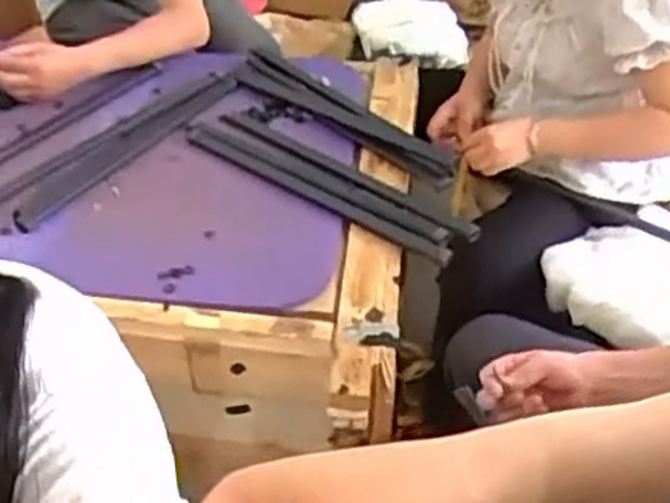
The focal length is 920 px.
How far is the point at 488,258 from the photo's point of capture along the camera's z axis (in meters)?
1.34

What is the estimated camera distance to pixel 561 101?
145.1 cm

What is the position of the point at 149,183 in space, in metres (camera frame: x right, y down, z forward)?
(-0.254, -0.093, 1.260)

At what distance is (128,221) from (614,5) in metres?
0.76

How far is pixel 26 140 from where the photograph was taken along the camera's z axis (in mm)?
1324

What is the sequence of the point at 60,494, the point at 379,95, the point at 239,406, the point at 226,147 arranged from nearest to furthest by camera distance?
the point at 60,494
the point at 239,406
the point at 226,147
the point at 379,95

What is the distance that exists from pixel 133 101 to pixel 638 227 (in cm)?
79.5

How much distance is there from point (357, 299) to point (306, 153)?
12.54 inches

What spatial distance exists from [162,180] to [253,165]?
129 millimetres

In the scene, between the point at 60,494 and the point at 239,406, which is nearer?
the point at 60,494

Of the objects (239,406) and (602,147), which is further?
(602,147)

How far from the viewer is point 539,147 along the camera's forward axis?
4.523ft

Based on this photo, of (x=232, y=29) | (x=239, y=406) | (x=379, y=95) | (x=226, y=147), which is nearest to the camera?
(x=239, y=406)

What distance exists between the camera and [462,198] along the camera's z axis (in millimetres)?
1540

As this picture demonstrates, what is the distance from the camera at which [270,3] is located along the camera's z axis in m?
2.67

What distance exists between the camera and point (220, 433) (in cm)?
118.4

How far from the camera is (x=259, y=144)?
135.0cm

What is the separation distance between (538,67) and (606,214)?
25.3 cm

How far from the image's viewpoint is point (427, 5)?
229.0cm

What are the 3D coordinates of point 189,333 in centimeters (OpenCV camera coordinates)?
(-16.4, 9.1, 104.3)

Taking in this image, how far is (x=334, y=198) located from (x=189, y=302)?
0.830ft

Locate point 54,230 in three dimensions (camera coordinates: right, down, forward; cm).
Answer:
(-35.7, -2.6, 116.7)
